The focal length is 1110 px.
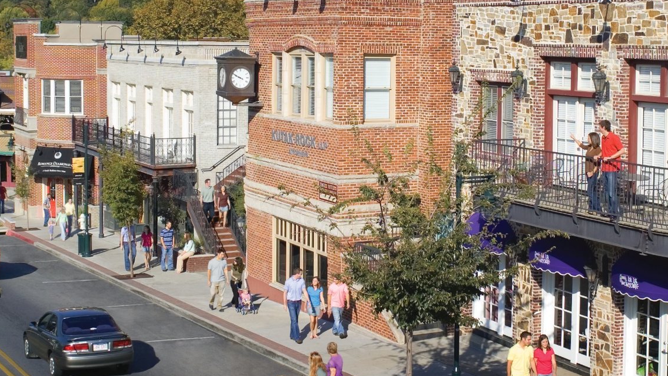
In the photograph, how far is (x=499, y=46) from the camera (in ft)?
82.3

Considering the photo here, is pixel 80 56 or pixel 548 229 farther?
pixel 80 56

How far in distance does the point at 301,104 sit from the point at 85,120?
74.2 ft

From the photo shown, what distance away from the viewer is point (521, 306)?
24349 mm

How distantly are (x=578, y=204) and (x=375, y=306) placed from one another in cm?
464

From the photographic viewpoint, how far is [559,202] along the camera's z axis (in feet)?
71.3

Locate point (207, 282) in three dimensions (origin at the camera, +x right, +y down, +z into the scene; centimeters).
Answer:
(-389, 292, 3492)

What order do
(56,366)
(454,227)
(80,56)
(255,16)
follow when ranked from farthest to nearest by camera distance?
(80,56) > (255,16) > (56,366) > (454,227)

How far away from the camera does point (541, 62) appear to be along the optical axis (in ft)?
77.3

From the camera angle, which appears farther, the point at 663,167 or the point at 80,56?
the point at 80,56

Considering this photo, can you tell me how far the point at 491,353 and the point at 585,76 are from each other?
6.51 m

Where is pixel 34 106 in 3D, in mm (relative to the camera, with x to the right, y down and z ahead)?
(-14479, -3997, 54415)

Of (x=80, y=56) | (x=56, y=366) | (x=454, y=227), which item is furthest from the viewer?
(x=80, y=56)

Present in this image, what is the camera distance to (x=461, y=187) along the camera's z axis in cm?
2383

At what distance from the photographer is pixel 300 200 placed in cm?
2929

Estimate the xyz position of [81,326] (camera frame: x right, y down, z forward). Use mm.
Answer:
(-5320, 2899, 23978)

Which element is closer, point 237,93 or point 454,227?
point 454,227

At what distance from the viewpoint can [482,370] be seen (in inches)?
916

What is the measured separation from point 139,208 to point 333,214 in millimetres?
15365

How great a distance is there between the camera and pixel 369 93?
88.9ft

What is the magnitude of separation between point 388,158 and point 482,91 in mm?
2818

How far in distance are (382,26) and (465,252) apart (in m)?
9.83

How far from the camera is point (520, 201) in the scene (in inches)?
847
